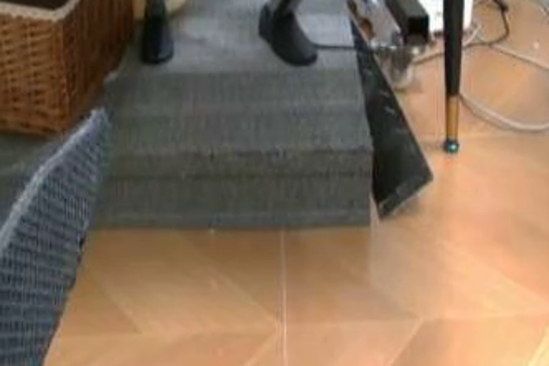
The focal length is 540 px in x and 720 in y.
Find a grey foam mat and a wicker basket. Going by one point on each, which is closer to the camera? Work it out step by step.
Grey foam mat: at (240, 121), depth ≈ 92.5 cm
Wicker basket: at (2, 10), depth ≈ 83.0 cm
Depths: 83.0 < 92.5
Answer: wicker basket
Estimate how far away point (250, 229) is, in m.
0.897
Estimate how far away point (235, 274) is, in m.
0.826
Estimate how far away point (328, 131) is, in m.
0.890
